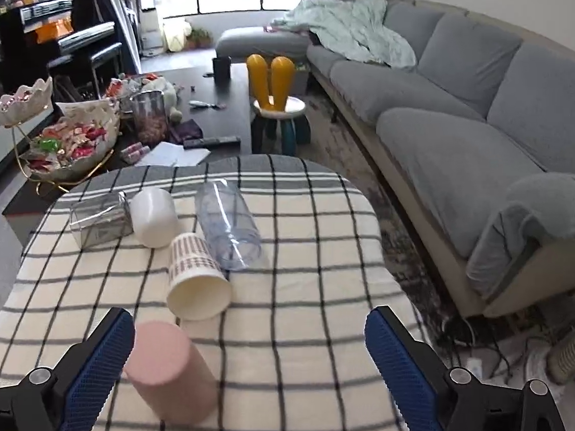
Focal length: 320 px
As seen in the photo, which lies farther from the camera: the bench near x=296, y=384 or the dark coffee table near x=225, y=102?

The dark coffee table is farther.

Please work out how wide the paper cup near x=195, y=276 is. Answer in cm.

I'd put it at 6.4 cm.

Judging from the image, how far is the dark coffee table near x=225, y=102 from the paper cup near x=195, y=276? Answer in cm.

roughly 95.3 cm

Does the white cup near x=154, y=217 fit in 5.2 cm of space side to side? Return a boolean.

false

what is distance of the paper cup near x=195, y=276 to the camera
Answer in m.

Somewhere near 0.322 m.

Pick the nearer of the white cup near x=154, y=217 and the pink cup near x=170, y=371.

The closer one is the pink cup.

